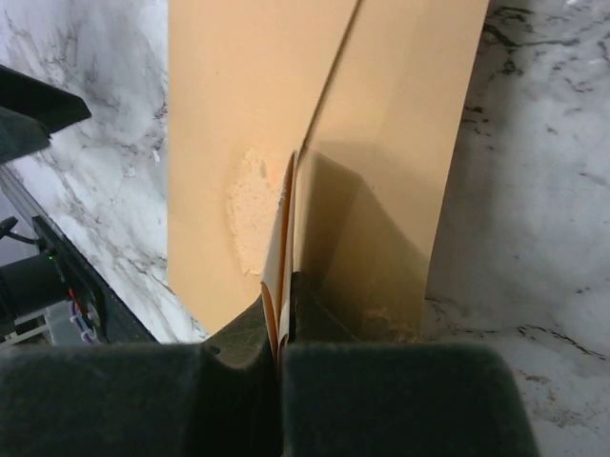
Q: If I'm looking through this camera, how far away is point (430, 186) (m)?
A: 0.10 m
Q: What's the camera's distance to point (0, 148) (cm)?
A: 16 cm
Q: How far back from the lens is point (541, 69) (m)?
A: 0.08 m
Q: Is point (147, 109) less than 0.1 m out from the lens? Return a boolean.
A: False
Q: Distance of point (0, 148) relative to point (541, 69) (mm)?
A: 195 mm
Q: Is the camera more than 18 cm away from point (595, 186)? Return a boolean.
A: False
